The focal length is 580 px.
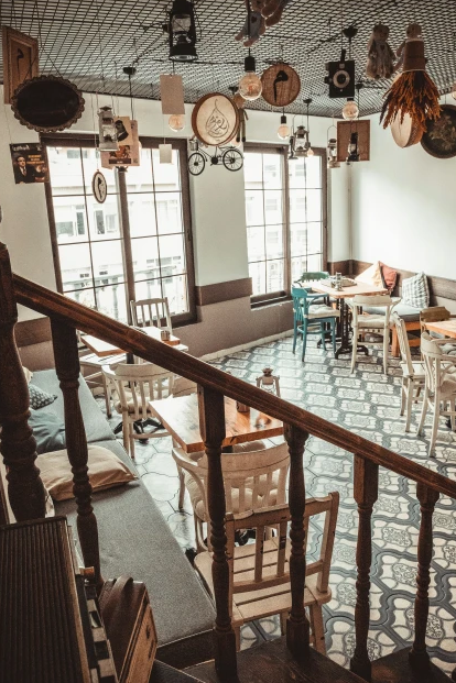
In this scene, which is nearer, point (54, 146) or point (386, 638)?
point (386, 638)

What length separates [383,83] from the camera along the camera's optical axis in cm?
657

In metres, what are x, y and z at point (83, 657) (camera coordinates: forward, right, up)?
(0.58, -0.15, -0.32)

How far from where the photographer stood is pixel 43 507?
3.91ft

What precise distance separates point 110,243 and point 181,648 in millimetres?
5721

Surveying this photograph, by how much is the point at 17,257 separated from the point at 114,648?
19.0ft

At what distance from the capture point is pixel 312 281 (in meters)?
8.63

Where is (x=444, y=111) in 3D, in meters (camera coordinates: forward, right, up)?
(6.38, 2.39, 2.54)

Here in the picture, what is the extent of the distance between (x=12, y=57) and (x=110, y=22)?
1.45 meters

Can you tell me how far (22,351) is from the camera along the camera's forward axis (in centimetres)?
602

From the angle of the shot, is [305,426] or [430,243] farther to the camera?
[430,243]

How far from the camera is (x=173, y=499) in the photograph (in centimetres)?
432

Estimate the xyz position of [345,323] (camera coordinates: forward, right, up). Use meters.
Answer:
(8.08, 1.66, 0.25)

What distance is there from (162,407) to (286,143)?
19.5 ft

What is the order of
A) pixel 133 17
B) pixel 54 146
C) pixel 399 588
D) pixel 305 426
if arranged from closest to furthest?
pixel 305 426
pixel 399 588
pixel 133 17
pixel 54 146

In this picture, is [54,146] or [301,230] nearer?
[54,146]

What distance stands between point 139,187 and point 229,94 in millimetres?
1565

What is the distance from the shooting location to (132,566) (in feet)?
8.37

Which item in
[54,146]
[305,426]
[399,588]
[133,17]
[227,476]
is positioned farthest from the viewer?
[54,146]

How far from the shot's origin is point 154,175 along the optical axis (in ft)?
24.4

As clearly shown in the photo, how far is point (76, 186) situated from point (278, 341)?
3.82 metres

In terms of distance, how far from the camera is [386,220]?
29.7ft

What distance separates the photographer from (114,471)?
3445 millimetres
